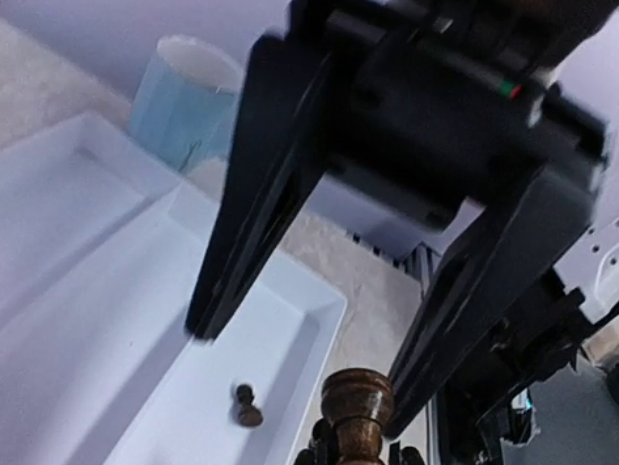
sensor-to-point at (369, 274) distance: 47.8 cm
depth separation the point at (77, 308) to the point at (560, 363): 7.2 cm
the point at (186, 204) vs the point at (267, 75) farther: the point at (186, 204)
